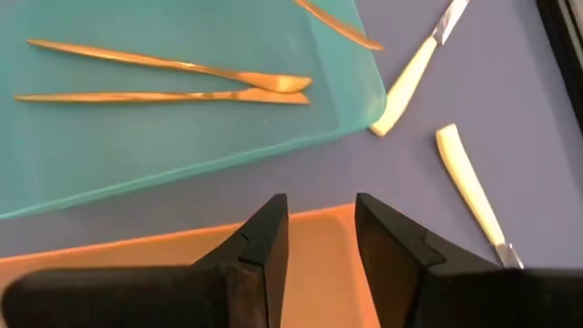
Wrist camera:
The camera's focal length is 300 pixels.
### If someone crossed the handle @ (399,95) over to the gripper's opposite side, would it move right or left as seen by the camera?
Left.

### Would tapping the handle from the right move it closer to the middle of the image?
Yes.

